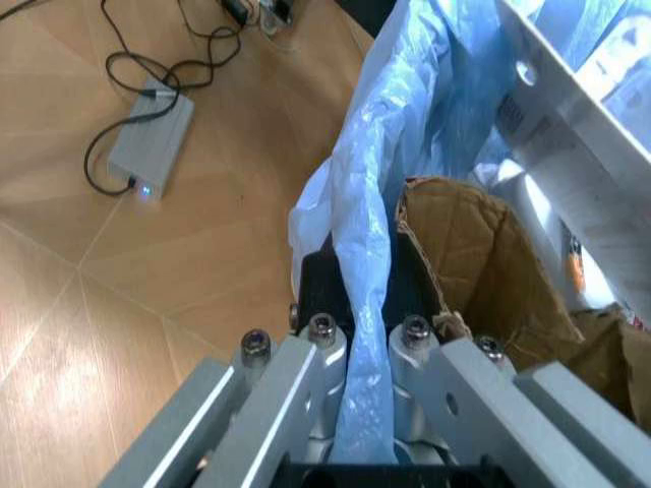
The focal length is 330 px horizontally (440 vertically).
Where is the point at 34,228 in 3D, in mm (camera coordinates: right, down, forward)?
(-654, -33, 736)

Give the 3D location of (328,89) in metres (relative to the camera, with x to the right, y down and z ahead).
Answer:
(0.016, -0.495, 1.379)

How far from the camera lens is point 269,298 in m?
0.950

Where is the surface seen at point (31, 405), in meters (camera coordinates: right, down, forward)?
(-0.576, 0.231, 0.643)

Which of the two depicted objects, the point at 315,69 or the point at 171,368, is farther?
the point at 315,69

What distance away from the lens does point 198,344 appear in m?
0.822

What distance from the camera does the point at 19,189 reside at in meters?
0.747

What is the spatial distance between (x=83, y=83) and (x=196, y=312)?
571 mm

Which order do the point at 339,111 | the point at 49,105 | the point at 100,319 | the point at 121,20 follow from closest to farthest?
the point at 100,319
the point at 49,105
the point at 121,20
the point at 339,111

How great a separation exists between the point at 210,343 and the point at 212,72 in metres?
0.693

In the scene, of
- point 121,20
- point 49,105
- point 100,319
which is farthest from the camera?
point 121,20

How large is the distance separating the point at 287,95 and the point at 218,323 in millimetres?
718

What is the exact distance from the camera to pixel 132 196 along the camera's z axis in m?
0.860

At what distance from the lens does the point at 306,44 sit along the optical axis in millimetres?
1408

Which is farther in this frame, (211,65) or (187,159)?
(211,65)

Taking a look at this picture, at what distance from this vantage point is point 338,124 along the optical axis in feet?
4.388

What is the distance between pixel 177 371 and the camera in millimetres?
779

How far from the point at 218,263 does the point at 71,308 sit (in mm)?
333

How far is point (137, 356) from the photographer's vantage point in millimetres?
752

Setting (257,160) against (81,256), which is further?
(257,160)

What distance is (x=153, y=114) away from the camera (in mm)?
912

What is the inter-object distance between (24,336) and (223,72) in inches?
31.41

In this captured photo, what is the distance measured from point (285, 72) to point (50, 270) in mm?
910
